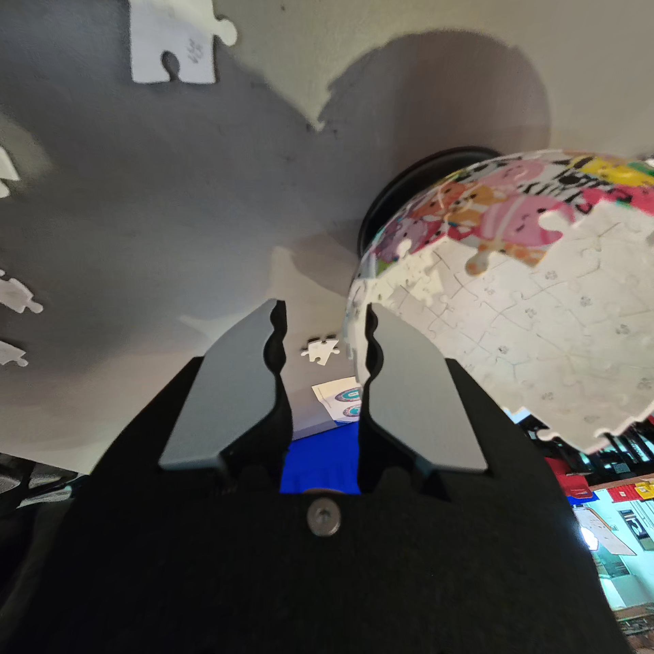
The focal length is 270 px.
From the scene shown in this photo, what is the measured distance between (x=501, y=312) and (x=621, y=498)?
11.164ft

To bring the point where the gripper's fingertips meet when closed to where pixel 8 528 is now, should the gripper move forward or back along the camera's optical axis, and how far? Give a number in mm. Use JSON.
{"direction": "forward", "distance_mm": 67}

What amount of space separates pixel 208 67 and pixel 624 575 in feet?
25.566

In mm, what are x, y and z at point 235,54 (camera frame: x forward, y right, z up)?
(93, -31, 92)

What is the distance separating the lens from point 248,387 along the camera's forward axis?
80 millimetres

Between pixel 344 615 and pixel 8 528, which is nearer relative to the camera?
pixel 344 615

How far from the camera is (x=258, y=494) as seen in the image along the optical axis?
0.173ft

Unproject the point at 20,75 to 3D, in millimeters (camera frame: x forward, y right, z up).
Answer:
(89, -99, 82)

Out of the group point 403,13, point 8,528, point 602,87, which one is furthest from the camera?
point 8,528

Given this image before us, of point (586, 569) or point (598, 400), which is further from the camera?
point (598, 400)

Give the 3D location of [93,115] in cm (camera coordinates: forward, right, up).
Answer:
(10.0, -8.5, 7.7)

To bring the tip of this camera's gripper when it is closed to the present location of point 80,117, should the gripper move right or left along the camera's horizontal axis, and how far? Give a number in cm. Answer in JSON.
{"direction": "left", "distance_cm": 8.9}

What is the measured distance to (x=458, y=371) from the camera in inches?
3.43

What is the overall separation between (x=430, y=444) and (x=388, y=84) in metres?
0.127

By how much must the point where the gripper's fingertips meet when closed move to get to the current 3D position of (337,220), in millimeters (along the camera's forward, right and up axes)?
(4, 6, 47)

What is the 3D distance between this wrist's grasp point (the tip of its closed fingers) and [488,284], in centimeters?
8.8

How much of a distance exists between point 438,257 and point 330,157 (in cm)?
6.7

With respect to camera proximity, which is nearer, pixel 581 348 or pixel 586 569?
pixel 586 569

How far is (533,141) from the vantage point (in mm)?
130

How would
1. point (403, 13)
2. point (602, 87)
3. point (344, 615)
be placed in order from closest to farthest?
point (344, 615), point (403, 13), point (602, 87)

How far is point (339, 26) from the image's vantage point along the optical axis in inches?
3.58

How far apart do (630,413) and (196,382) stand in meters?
0.165

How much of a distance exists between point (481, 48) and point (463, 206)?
7.4cm

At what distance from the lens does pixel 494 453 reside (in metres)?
0.064

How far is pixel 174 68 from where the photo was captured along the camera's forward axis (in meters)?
0.093

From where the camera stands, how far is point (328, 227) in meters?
0.149

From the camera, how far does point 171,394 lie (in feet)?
0.254
